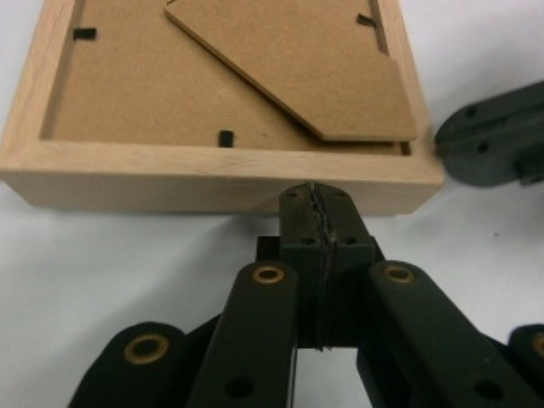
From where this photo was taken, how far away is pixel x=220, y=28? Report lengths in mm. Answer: around 121 millimetres
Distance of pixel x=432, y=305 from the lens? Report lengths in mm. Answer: around 60 millimetres
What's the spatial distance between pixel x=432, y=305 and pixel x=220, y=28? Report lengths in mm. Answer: around 105 millimetres
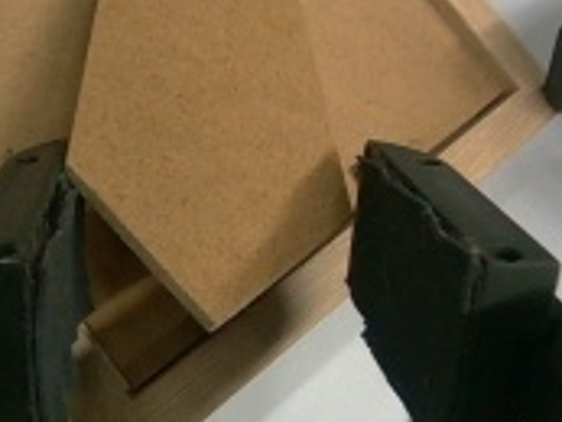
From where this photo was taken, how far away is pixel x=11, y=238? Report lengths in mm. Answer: around 68 millimetres
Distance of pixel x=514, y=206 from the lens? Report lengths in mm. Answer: around 186 millimetres
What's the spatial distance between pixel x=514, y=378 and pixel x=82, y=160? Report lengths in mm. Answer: around 54 millimetres
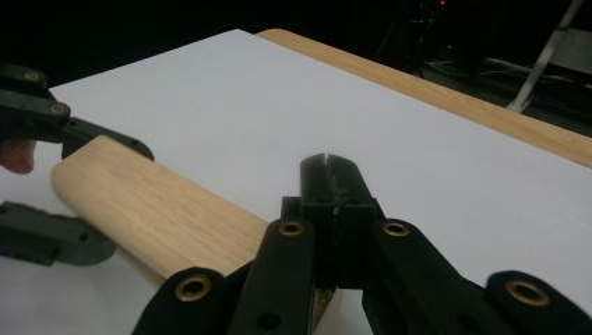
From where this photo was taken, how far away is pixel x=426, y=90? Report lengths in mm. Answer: around 438 millimetres
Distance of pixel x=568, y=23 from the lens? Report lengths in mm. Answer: around 1184 millimetres
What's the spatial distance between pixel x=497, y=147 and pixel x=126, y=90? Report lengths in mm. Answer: around 455 millimetres
